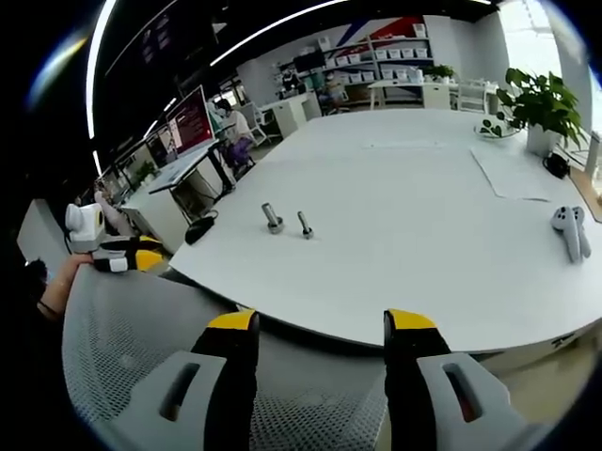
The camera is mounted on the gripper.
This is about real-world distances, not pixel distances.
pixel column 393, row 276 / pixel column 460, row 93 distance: 330.8 cm
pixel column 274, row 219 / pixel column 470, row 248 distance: 38.6 cm
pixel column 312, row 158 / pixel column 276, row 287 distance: 49.7 cm
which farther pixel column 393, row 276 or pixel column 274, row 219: pixel column 274, row 219
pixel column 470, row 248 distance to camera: 25.5 cm
